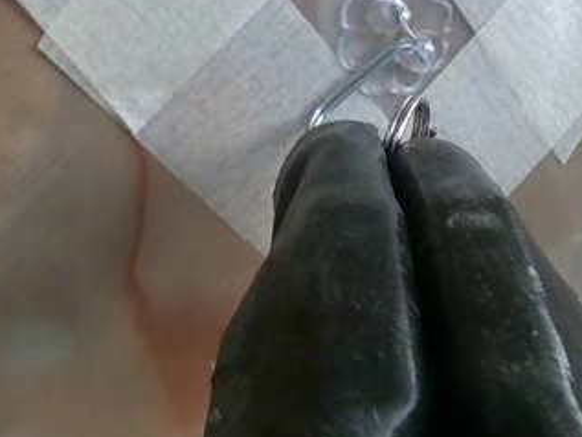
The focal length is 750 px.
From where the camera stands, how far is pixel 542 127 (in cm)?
15.4

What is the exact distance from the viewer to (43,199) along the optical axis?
117mm

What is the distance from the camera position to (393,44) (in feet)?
0.436

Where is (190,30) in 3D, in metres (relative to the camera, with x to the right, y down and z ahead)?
(-0.016, -0.030, 0.117)

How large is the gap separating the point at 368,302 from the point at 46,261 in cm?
7.3

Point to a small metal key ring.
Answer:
(410, 116)

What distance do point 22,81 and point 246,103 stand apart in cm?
3.6

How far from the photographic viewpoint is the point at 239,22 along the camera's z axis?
120 mm

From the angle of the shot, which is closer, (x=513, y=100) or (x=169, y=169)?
(x=169, y=169)

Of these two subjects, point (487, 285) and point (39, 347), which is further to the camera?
point (39, 347)

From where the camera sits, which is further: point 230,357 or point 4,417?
point 4,417

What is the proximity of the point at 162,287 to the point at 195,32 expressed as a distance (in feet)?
0.147

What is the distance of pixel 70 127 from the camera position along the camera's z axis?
4.53 inches

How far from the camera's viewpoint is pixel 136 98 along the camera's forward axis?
0.117 m

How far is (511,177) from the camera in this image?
0.510 ft

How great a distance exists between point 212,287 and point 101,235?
2.3cm

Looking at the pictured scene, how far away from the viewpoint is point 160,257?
0.129 metres

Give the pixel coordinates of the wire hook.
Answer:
[353,83]

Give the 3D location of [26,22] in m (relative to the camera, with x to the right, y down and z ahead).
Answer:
(-0.039, -0.029, 0.107)
